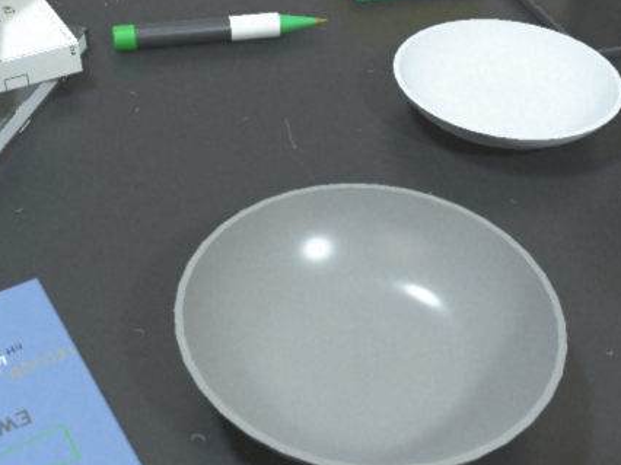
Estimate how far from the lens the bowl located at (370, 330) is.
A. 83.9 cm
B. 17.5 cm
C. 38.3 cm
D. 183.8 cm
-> C. 38.3 cm
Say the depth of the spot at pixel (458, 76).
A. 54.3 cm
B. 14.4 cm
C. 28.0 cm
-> A. 54.3 cm
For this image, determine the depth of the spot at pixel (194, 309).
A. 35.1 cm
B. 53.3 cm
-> A. 35.1 cm
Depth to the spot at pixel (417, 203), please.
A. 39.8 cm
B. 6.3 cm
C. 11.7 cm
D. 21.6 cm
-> A. 39.8 cm
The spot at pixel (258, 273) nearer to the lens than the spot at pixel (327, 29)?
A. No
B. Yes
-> B. Yes
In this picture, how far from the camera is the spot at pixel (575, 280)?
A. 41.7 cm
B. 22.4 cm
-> A. 41.7 cm
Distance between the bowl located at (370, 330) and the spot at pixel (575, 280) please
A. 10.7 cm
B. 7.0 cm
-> A. 10.7 cm
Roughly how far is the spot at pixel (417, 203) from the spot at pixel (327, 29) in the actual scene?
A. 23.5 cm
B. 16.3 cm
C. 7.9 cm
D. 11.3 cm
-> A. 23.5 cm
